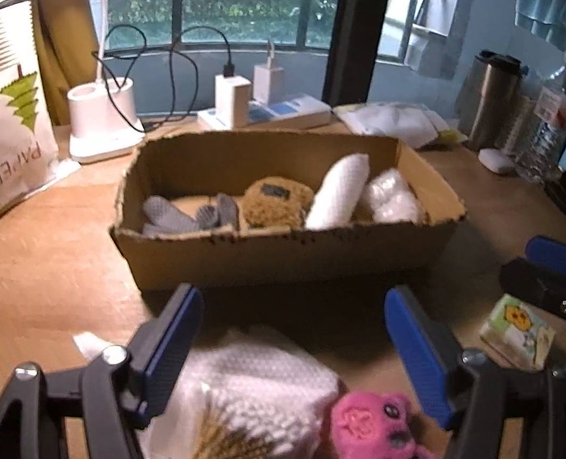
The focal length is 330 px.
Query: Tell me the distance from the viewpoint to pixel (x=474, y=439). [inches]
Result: 1.9 in
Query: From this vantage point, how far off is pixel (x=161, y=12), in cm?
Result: 43.3 cm
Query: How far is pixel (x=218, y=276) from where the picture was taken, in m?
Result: 0.230 m
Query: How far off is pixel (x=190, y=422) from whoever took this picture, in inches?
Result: 5.7 in
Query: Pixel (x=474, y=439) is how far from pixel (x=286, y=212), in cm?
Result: 23.2 cm
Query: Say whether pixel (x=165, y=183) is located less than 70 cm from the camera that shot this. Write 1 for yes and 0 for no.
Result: 1
